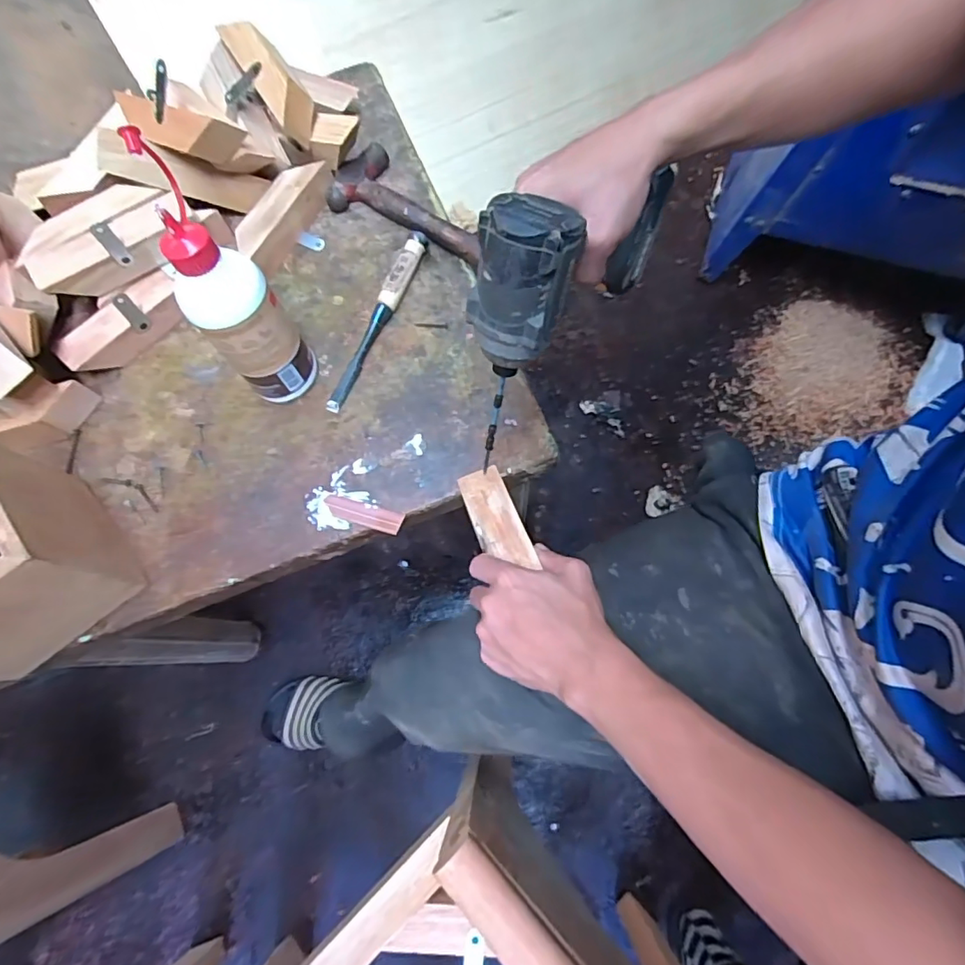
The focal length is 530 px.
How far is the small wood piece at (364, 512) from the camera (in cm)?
49.6
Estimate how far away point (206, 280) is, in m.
0.404
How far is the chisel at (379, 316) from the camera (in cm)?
54.8
